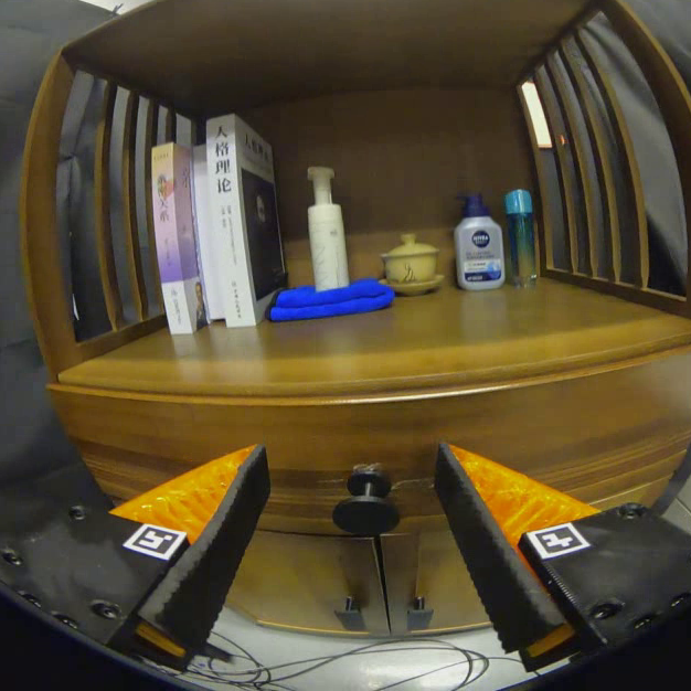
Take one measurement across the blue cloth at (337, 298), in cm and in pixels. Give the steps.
Actual size ≈ 13.0 cm
Opposite edges: (271, 307), (393, 291)
Size in the image = sqrt((393 - 271)^2 + (307 - 291)^2) = 123 px
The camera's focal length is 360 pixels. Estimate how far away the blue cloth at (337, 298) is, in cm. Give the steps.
Distance = focal length * actual size / size in the image = 360 * 13.0 / 123 = 38.0 cm
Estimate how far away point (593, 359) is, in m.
0.190
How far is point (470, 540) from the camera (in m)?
0.087
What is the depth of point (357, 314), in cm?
37.5
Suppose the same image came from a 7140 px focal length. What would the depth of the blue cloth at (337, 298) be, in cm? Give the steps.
Distance = focal length * actual size / size in the image = 7140 * 13.0 / 123 = 754.6 cm
